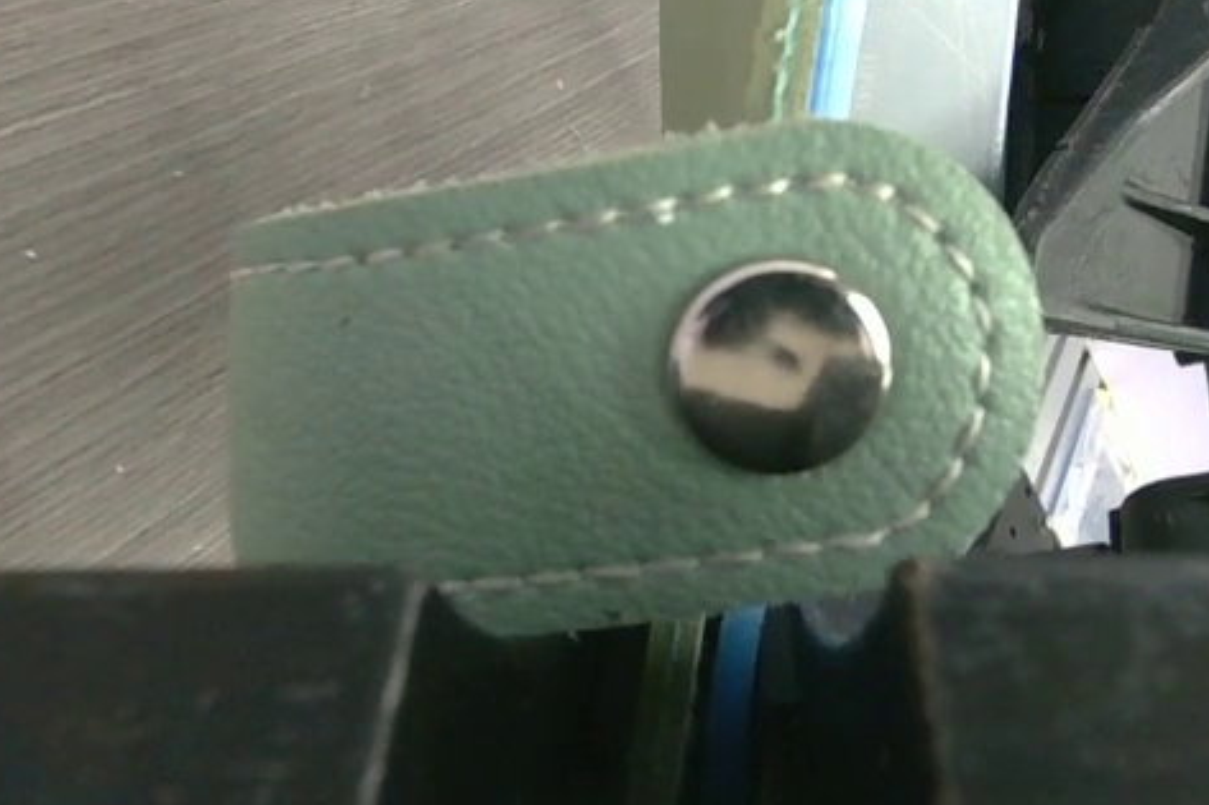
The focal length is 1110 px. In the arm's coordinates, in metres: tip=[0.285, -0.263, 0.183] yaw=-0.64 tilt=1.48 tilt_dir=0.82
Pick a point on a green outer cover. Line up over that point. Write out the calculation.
Green outer cover: at (469, 451)
Spot straight below the gripper: (115, 605)
Gap right in the image: about -0.075 m, ignoring height (the point only appears right of the landing spot because of the viewpoint)
Gap up in the image: about -0.046 m, ignoring height (the point only appears above the landing spot because of the viewpoint)
Image right, in the arm's axes = (cos(yaw), sin(yaw)) = (cos(-0.64), sin(-0.64)) = (0.802, -0.597)
Image up, in the arm's axes = (-sin(yaw), cos(yaw)) = (0.597, 0.802)
Move = gap right * image right + gap up * image up = -0.075 * (0.802, -0.597) + (-0.046) * (0.597, 0.802) = (-0.088, 0.008) m
New position = tip + move = (0.285, -0.263) + (-0.088, 0.008) = (0.197, -0.255) m
Distance to move = sqrt((-0.088)^2 + 0.008^2) = 0.088 m
Already lined up (within 0.02 m)? 0.088 >= 0.02, so no
